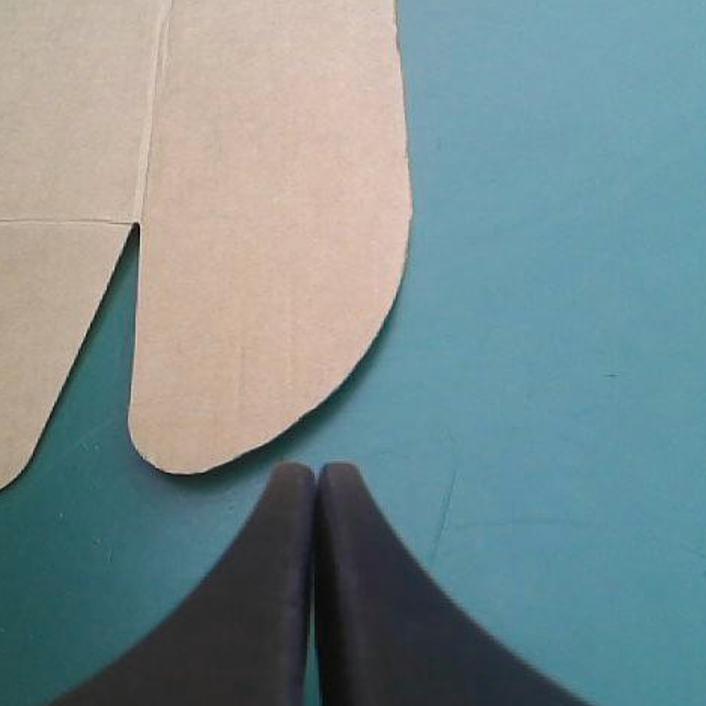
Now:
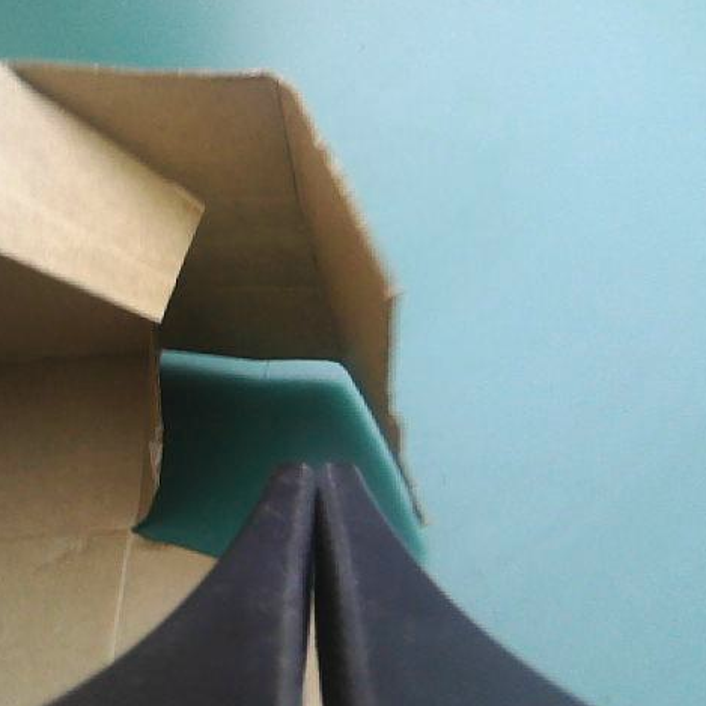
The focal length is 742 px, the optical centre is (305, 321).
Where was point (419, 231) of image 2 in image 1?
out of view
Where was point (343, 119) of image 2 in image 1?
out of view
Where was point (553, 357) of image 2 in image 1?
[592, 15]
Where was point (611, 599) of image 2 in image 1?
[631, 285]
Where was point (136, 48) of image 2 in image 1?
out of view
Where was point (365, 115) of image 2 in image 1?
out of view
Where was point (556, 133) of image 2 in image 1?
out of view
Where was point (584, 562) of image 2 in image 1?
[603, 244]
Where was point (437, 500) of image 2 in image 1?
[428, 168]
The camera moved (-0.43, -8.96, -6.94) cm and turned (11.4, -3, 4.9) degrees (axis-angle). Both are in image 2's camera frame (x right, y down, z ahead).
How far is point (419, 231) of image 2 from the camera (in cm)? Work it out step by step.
Match in image 1: out of view, so can't triangulate
Depth by eye ≈ 43.7 cm
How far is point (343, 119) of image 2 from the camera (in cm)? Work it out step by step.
Match in image 1: out of view, so can't triangulate
Depth by eye ≈ 49.6 cm
